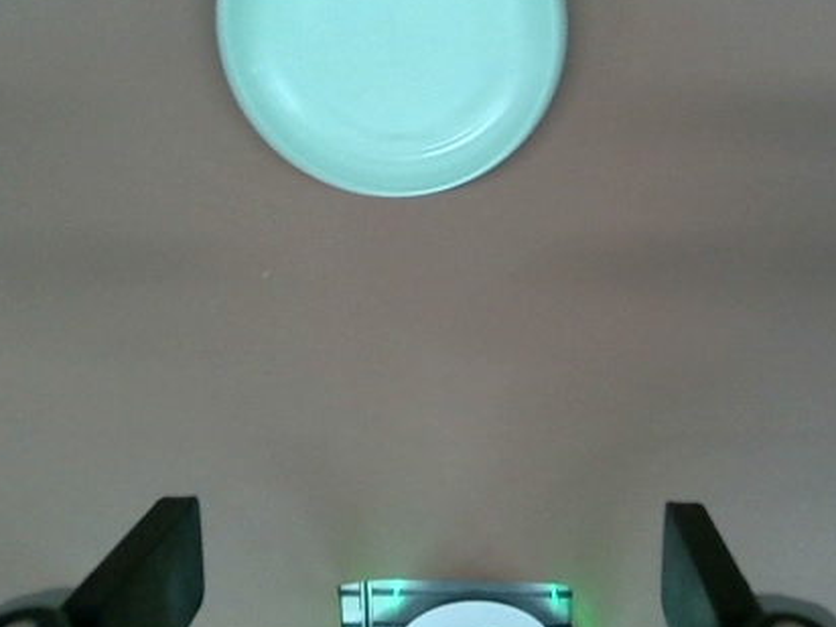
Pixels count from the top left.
- How far is the mint-green plate at (394, 27) from my fingertips (cm)? Format: JSON
- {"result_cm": 36.4}
